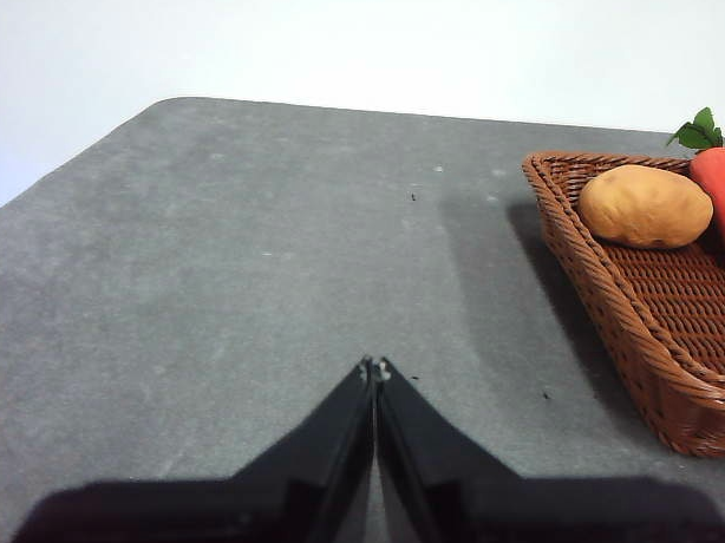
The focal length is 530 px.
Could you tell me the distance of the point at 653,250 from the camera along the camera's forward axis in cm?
41.3

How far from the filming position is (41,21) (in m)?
0.69

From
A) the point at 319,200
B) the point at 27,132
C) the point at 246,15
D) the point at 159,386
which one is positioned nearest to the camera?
the point at 159,386

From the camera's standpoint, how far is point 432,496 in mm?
69

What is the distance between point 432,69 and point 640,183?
1.261 feet

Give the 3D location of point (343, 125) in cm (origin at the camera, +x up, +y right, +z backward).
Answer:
(18.5, -2.5, -68.0)

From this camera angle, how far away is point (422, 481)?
7.7 centimetres

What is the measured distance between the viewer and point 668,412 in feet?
0.81

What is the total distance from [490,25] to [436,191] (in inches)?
11.64

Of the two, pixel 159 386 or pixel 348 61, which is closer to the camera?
pixel 159 386

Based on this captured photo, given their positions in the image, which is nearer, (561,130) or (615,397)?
(615,397)

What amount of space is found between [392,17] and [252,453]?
590 mm

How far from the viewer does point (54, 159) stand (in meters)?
0.79

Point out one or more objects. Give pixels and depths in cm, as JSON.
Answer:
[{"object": "wicker basket", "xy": [625, 327], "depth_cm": 24.7}]

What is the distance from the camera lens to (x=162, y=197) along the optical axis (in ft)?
1.53

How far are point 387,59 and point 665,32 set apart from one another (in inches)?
13.85

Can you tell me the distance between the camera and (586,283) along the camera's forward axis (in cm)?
32.0

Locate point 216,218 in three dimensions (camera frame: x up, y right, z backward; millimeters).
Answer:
(43, -119, -441)
